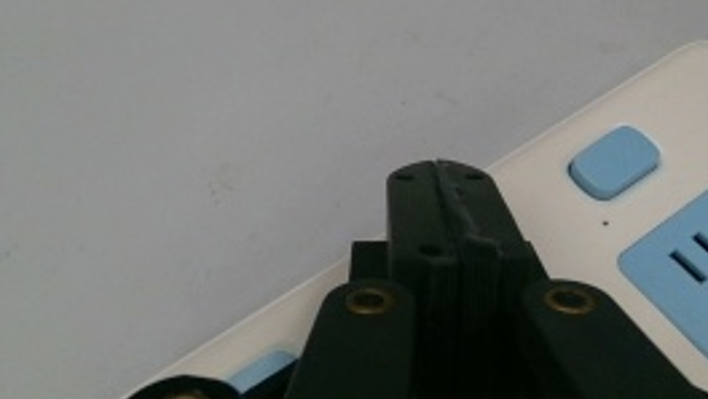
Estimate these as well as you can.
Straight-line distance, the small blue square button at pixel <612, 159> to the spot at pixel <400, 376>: 74 millimetres.
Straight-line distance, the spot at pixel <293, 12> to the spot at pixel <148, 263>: 93 millimetres.
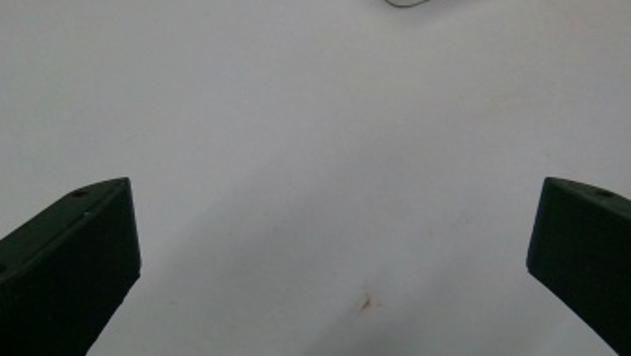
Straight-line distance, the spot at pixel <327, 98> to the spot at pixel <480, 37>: 82 millimetres.
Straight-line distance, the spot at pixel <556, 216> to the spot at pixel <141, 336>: 146 millimetres.
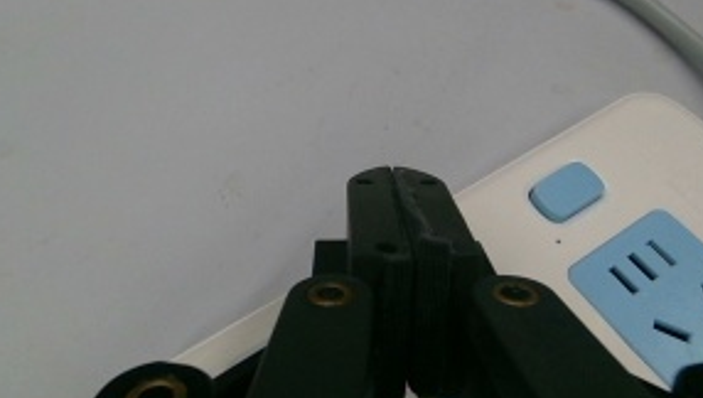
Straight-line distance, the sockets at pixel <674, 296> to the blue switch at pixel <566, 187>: 34 millimetres.
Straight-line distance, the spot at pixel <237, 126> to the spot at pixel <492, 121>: 87 millimetres.
